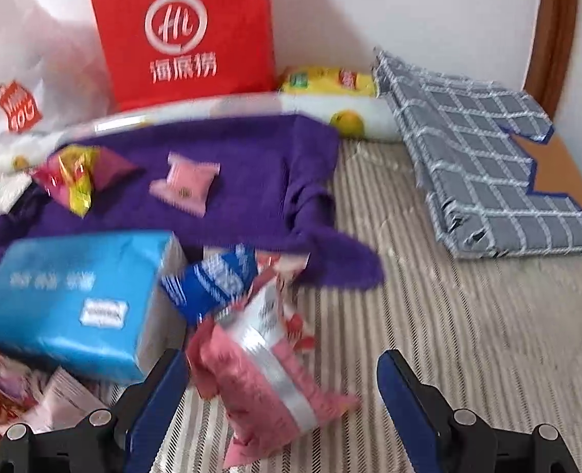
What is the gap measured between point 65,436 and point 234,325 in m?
0.09

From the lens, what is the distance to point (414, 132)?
278 mm

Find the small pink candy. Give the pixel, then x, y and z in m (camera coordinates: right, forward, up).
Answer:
[185,182], at (-0.093, 0.267, 0.049)

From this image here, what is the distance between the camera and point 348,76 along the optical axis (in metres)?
0.43

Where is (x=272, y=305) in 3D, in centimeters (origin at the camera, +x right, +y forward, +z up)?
(-0.8, 13.9, -3.1)

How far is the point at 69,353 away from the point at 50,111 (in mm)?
413

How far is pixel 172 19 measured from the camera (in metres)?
0.31

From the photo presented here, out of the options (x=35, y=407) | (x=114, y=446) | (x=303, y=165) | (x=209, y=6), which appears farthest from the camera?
(x=209, y=6)

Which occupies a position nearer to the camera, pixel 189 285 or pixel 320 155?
pixel 189 285

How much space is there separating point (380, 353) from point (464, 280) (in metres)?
0.10

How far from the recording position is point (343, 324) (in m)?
0.20

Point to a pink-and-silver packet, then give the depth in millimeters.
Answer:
[267, 377], 119 millimeters

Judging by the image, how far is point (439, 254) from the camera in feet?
0.80

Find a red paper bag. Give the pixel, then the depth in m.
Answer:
[185,18], 0.305 m

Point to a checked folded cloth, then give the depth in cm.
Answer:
[493, 156], 29.1 cm

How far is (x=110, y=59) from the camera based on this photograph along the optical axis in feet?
1.10

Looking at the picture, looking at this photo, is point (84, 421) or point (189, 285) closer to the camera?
point (84, 421)

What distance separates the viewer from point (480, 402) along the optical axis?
0.502 feet

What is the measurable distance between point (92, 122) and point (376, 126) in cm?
37.3

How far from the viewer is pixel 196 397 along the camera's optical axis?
16.2cm

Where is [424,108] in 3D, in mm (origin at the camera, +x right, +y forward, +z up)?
(138, 289, 136)

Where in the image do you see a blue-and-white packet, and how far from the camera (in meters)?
[213, 285], 0.152 meters
